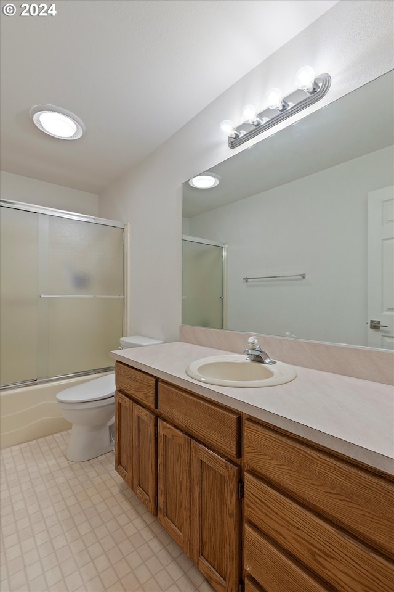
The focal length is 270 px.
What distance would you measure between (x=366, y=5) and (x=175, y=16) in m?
0.80

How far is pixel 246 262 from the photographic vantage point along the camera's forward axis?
1.57 m

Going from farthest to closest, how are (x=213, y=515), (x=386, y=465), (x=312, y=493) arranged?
(x=213, y=515) > (x=312, y=493) > (x=386, y=465)

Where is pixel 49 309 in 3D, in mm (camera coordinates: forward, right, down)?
(2404, -1316, 118)

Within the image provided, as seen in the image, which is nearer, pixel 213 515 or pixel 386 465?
pixel 386 465

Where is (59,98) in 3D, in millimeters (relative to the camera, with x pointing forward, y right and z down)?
(1733, -886, -1266)

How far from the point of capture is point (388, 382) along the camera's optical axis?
1001 mm

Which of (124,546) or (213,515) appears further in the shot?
(124,546)

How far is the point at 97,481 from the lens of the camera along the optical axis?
167cm

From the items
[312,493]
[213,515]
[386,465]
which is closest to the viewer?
[386,465]

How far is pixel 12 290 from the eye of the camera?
2252 mm

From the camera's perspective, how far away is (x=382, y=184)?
1039 mm

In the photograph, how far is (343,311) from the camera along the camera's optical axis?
1.14 meters

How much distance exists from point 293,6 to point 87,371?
2.84 metres

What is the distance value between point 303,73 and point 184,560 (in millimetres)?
2173

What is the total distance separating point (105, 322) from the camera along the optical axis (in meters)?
2.72

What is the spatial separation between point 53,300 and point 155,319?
0.96 meters

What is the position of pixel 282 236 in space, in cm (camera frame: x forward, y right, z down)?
(138, 44, -30)

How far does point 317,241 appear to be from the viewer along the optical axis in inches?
48.7

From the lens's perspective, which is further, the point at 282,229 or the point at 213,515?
the point at 282,229

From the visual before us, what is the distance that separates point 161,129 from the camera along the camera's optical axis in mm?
2023

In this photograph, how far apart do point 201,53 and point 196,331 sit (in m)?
1.58

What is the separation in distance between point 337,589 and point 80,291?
2524 millimetres
